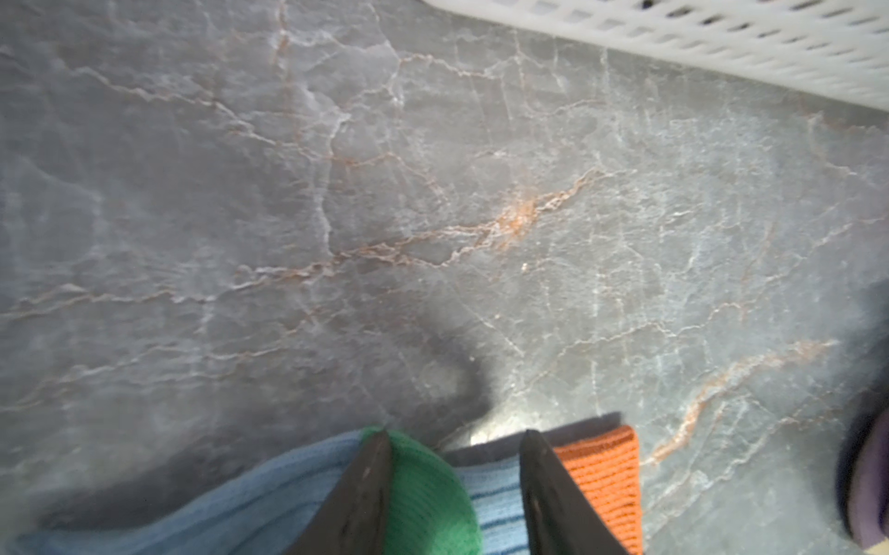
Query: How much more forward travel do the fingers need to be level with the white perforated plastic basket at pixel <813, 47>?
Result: 4.8 cm.
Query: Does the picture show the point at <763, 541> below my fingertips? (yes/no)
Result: Yes.
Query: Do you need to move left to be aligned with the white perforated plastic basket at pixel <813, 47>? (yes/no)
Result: No.
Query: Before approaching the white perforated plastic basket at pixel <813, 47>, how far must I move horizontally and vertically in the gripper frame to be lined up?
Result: Right by 10.8 cm / up by 10.2 cm.
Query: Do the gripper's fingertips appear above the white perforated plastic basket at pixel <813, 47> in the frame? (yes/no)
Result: No.
